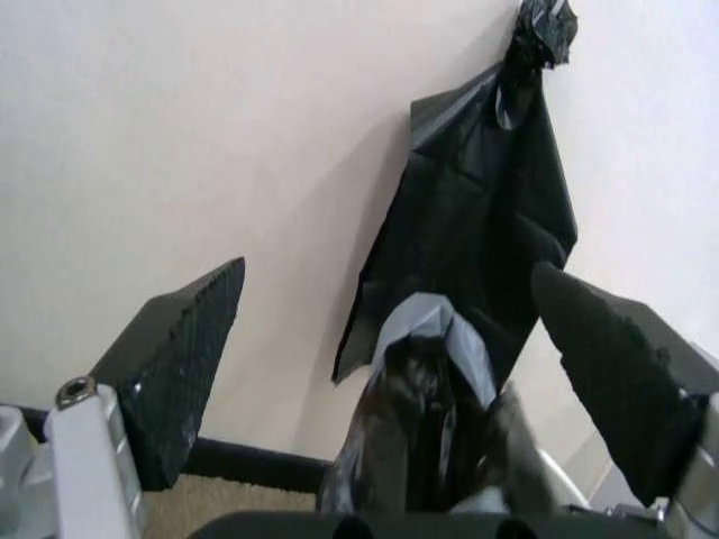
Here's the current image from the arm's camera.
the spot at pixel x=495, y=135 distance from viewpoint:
470 mm.
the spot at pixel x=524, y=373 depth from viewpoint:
644 mm.
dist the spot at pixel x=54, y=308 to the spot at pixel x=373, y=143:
395 mm.
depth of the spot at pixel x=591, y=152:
535 mm.
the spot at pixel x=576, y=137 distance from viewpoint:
521 mm.
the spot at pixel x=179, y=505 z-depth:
490 mm.
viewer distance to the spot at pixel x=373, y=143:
449 mm.
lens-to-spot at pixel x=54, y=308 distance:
409 mm.
